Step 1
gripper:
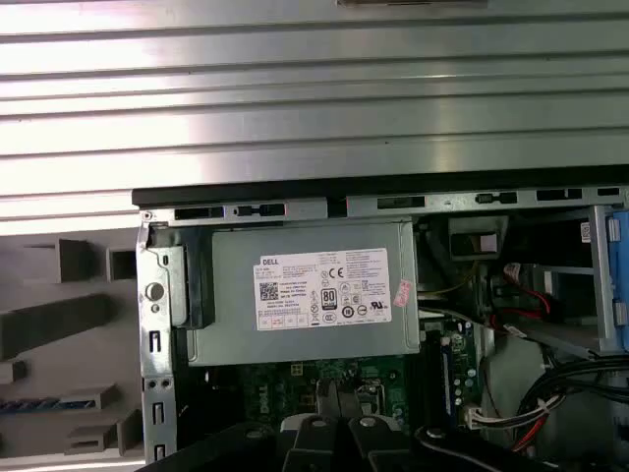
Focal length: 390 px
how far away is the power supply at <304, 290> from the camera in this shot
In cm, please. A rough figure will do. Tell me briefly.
I'd estimate 22cm.
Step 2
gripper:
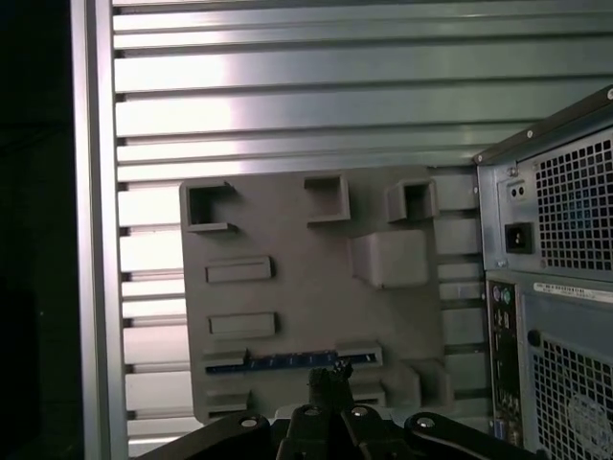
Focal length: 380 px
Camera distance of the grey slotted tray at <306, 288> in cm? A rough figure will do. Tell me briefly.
32cm, roughly.
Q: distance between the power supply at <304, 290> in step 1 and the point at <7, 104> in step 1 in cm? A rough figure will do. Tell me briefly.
Close to 37cm.
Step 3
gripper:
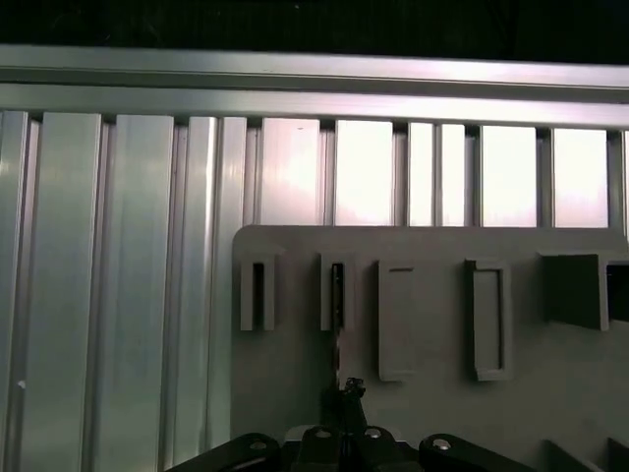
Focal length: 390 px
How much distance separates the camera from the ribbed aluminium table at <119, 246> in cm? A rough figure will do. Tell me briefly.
About 20cm from the camera.
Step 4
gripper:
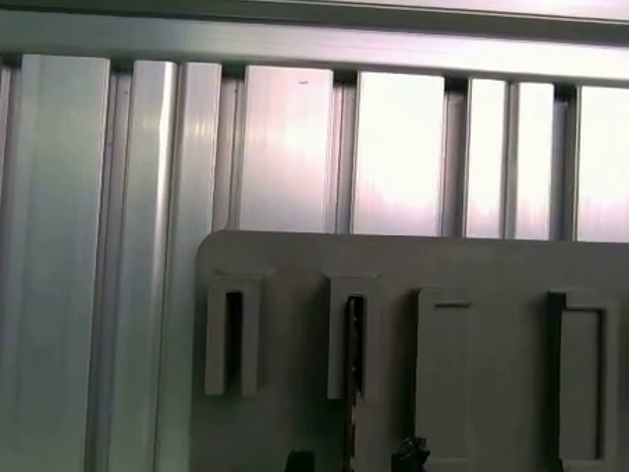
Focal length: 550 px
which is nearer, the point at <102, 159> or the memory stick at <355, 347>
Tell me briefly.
Going with the memory stick at <355, 347>.
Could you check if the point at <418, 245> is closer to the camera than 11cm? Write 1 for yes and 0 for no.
0
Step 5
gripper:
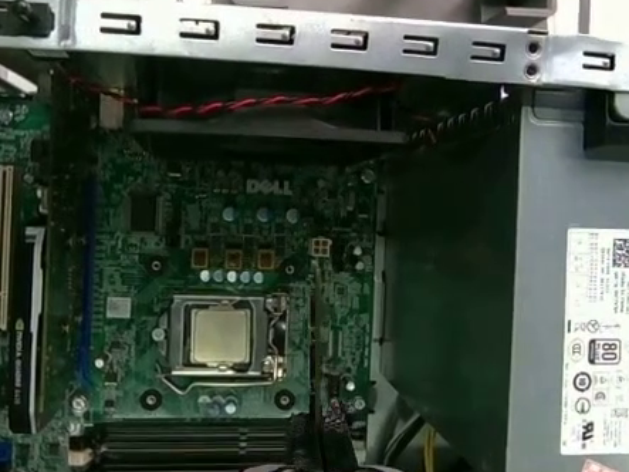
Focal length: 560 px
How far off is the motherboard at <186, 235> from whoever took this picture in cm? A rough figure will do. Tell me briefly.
The depth is 31cm.
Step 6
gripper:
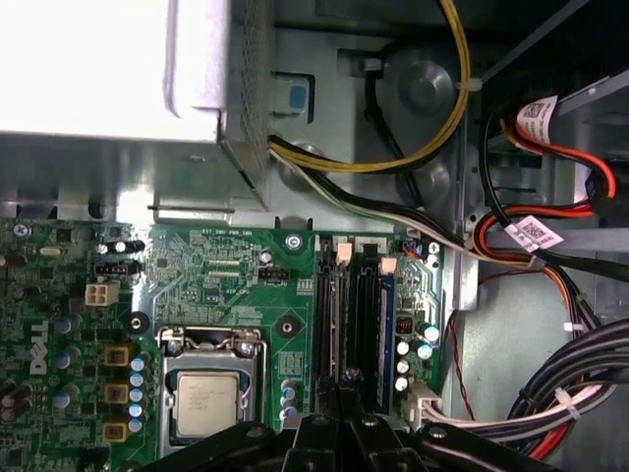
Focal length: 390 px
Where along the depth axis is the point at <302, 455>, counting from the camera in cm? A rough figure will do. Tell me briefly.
Its depth is about 9cm.
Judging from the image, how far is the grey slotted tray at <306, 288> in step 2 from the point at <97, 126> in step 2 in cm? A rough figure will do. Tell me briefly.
Roughly 23cm in a straight line.
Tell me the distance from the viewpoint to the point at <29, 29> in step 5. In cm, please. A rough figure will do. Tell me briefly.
Maybe 15cm.
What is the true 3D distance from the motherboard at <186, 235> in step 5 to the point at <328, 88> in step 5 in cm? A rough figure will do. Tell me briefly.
Just about 16cm.
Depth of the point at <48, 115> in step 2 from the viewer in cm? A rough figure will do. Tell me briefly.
Looks like 108cm.
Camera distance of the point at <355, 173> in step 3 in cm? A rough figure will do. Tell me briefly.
Its depth is about 21cm.
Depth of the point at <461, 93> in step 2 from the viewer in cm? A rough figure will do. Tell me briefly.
Close to 34cm.
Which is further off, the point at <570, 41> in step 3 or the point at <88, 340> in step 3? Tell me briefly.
I think the point at <570, 41> in step 3.
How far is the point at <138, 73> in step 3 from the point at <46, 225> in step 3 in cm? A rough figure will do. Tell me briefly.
It comes to 9cm.
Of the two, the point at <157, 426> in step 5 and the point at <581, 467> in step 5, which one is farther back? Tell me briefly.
Probably the point at <157, 426> in step 5.
